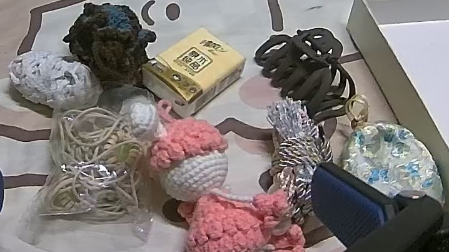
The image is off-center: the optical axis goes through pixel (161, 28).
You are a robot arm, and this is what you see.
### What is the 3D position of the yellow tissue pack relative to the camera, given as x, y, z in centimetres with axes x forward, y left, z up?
(38.2, -3.3, -0.9)

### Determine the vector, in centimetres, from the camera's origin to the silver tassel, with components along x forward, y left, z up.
(32.2, -10.2, -6.4)

